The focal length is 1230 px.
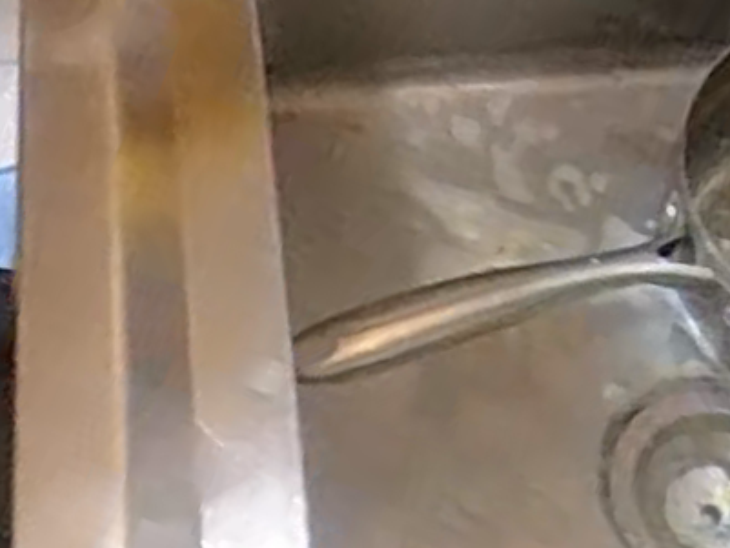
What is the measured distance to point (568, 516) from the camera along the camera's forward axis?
561 millimetres

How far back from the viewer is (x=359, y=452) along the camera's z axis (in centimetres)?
56.7

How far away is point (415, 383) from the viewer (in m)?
0.590

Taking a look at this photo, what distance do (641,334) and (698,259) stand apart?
0.257 ft

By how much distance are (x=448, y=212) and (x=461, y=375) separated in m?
0.089

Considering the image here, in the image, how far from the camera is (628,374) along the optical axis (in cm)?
60.1

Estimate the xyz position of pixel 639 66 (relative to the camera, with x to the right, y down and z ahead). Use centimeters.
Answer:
(14.7, -11.1, 66.7)

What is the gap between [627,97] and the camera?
0.664 meters

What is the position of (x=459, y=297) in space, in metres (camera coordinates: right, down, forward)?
(0.038, 0.010, 0.500)

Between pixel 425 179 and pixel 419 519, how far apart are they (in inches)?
7.33

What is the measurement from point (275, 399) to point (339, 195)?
0.333 m

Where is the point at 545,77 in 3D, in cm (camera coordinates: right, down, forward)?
(9.6, -10.5, 66.3)

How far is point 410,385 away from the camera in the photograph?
589 millimetres

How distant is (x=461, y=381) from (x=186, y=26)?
10.81 inches

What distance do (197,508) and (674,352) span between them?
0.363 meters

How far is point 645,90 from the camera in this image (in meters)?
0.665

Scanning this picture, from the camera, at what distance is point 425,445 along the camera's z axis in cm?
57.3

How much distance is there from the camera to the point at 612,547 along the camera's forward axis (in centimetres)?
55.5
